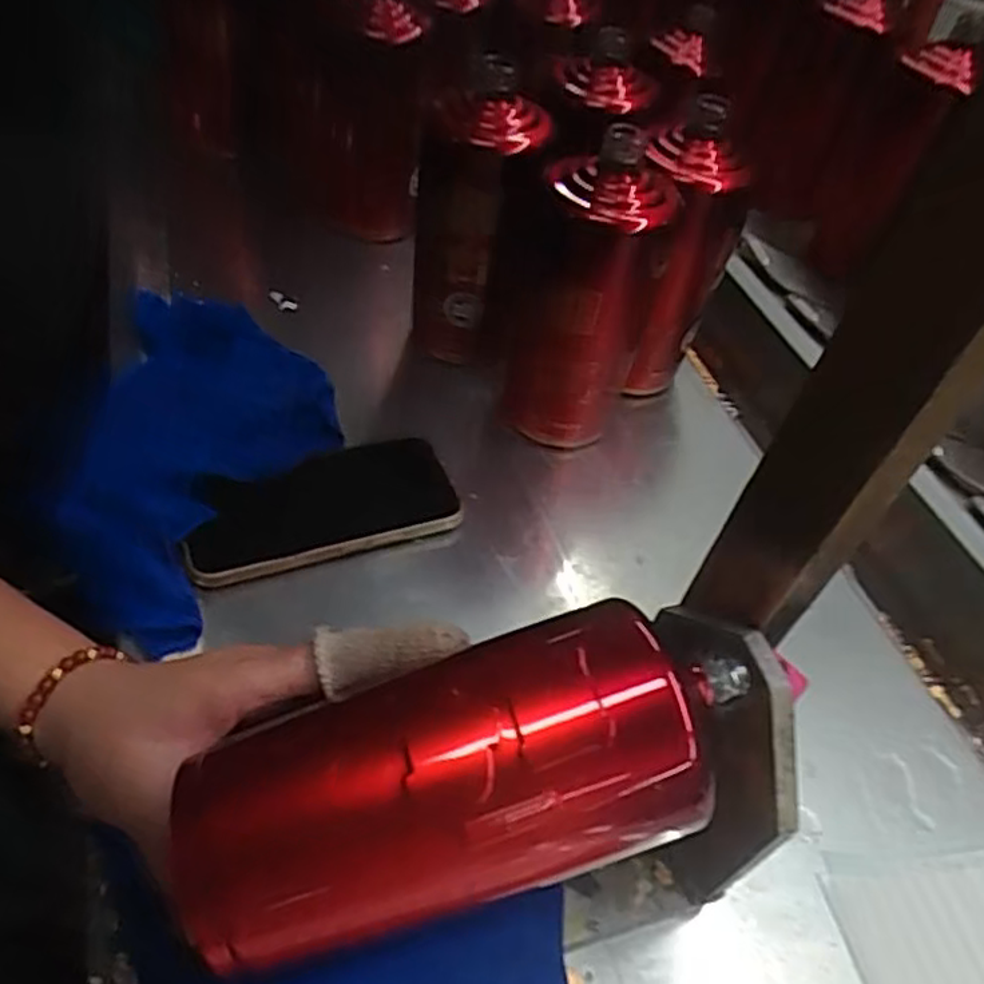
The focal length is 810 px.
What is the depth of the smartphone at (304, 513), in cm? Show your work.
Edge pixels: (182, 543), (449, 478)
True span across the view ≈ 16.5 cm
Span in pixels = √((449 − 182)² + (543 − 478)²) = 275 px
Distance from the camera = focal length × true span / span in pixels = 810 × 16.5 / 275 = 48.6 cm
